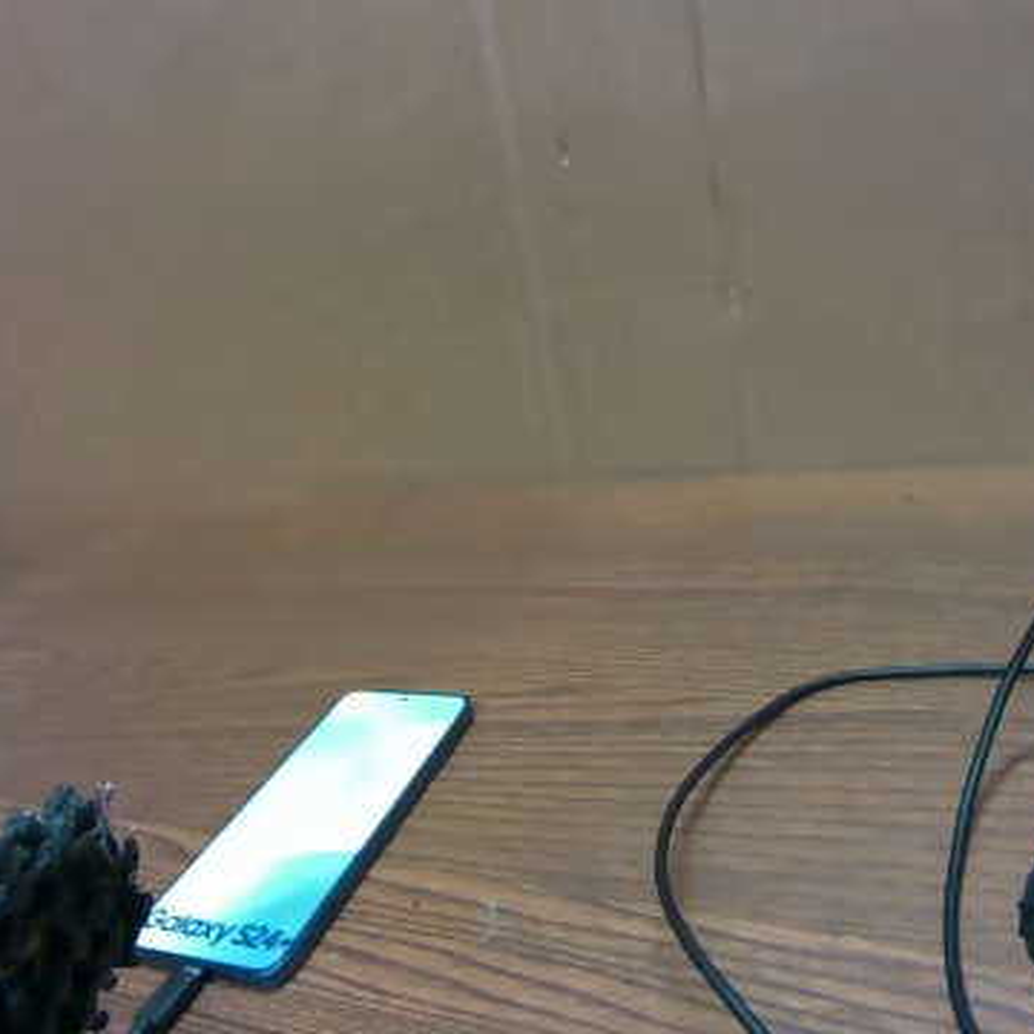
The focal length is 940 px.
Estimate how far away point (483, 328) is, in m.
0.682
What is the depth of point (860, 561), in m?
0.513
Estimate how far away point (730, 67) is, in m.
0.552
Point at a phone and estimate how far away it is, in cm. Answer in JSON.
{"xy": [248, 909], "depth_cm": 34.7}
